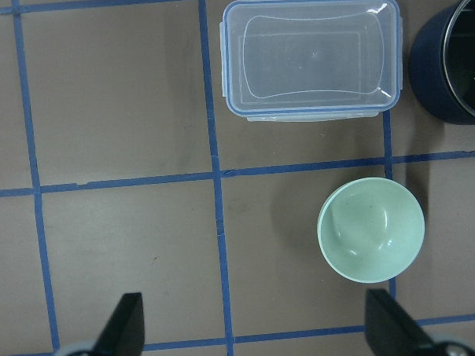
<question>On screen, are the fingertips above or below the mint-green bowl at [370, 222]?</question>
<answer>In the picture, the fingertips are below the mint-green bowl at [370, 222].</answer>
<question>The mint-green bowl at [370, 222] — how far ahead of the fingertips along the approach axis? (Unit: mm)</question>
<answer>337 millimetres ahead.</answer>
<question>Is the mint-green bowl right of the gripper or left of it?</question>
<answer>Right!</answer>
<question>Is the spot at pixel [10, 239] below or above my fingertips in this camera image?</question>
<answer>In the camera image, the spot at pixel [10, 239] is above the fingertips.</answer>
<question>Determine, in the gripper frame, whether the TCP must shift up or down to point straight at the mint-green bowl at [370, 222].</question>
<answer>Move down.</answer>
